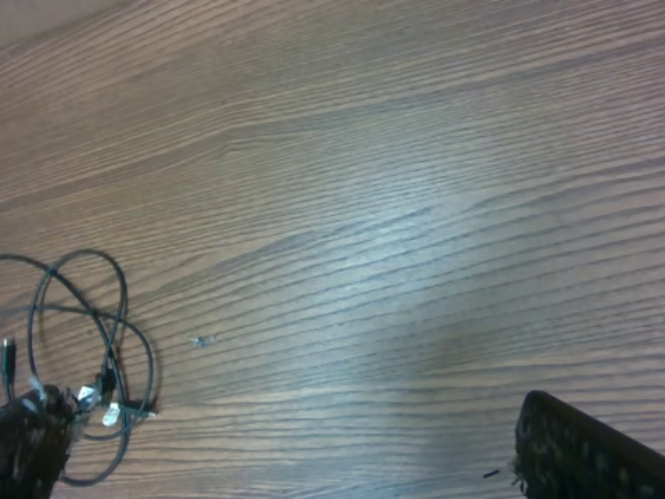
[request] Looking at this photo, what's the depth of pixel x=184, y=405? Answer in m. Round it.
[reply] That's 0.36 m.
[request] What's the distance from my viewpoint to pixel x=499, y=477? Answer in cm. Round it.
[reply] I'd say 32 cm.
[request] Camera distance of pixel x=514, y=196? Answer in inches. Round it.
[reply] It's roughly 13 in from the lens.
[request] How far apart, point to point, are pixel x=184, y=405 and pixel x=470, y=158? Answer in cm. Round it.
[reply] Looks like 30 cm.
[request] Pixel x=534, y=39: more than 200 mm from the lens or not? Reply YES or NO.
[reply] YES
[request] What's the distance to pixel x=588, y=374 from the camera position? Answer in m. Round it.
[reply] 0.32 m.
